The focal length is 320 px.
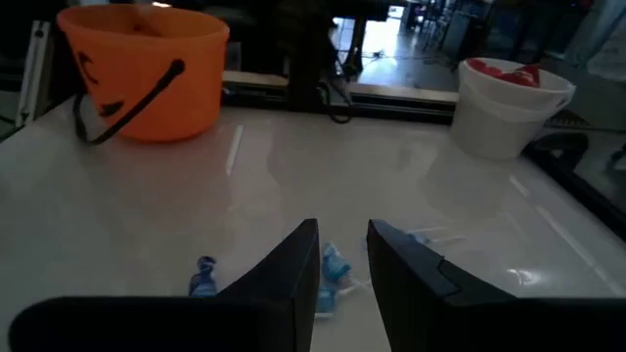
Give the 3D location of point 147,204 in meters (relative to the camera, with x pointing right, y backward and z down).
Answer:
(-0.167, -0.313, 0.026)

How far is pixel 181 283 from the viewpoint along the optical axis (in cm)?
24.7

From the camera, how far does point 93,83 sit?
342 millimetres

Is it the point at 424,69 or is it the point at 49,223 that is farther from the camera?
the point at 424,69

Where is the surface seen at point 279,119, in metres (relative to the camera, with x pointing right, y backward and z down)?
(-0.058, -0.506, -0.093)

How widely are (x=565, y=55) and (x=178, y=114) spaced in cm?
540.2

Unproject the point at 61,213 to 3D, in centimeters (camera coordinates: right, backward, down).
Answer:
(-23.4, -29.0, 3.3)

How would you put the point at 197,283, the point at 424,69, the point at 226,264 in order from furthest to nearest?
the point at 424,69 → the point at 226,264 → the point at 197,283

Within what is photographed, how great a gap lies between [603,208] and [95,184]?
1.917ft

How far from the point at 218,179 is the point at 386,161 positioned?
0.224 metres

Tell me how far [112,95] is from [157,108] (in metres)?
0.046

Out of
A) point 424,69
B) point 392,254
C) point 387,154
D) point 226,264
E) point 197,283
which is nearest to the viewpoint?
point 392,254

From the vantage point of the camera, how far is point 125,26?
1.368 ft

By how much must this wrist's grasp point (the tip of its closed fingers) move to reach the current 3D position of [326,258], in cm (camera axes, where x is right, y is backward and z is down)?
(-0.2, -16.2, 5.0)

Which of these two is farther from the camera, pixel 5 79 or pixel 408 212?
pixel 5 79

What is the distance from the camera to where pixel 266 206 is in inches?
13.11

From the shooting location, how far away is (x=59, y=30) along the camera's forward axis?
440 millimetres

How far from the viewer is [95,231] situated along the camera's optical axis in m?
0.278

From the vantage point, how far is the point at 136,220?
0.967 ft

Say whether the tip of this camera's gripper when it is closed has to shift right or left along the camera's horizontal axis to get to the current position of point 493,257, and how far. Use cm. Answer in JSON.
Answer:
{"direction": "right", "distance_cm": 16.5}

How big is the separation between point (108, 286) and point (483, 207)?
387 millimetres

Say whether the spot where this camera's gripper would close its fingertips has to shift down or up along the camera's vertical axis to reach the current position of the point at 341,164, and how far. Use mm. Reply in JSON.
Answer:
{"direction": "up", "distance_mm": 36}

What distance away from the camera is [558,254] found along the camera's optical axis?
12.89 inches

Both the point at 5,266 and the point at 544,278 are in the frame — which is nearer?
the point at 5,266

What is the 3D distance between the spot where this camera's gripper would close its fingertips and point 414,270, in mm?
42

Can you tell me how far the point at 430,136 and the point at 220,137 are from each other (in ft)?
1.088

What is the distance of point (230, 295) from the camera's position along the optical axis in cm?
5.7
